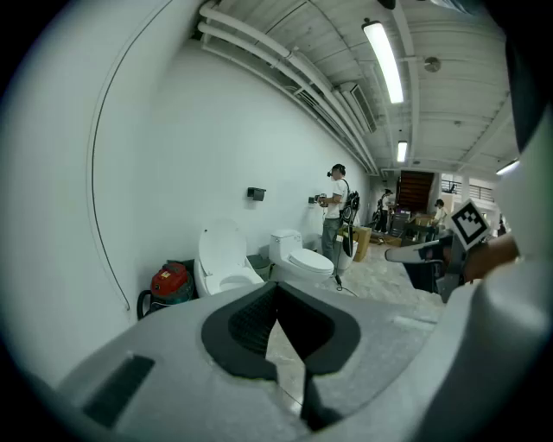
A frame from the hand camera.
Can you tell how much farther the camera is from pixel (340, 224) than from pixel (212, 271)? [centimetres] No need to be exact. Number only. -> 75
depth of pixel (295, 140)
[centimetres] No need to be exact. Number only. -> 172
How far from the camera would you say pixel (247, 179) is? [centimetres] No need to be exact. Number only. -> 137
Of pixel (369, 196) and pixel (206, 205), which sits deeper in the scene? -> pixel (369, 196)
